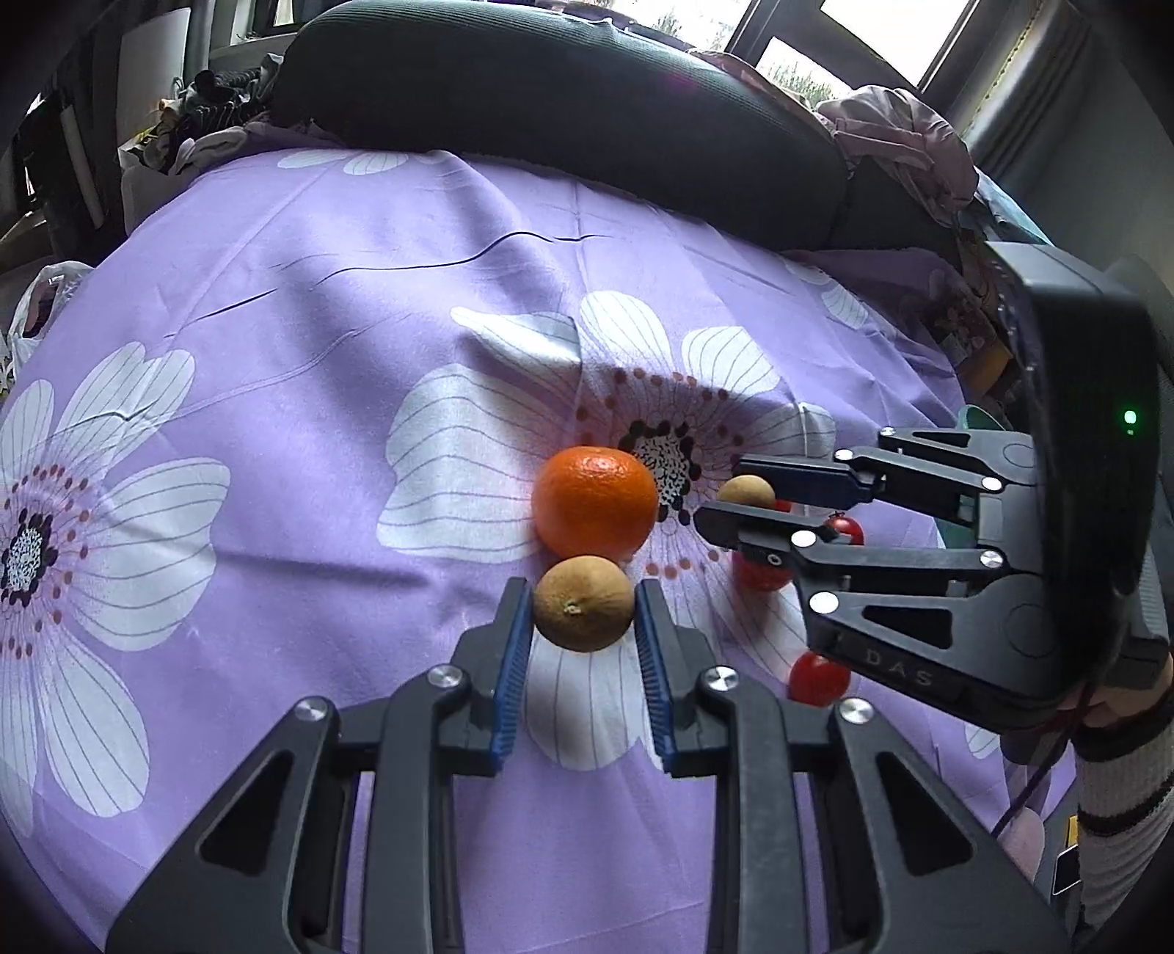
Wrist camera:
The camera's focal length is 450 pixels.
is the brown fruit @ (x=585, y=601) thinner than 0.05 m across Yes.
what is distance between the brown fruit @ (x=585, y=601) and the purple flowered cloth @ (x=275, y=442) 0.137 m.
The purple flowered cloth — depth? 0.147 m.
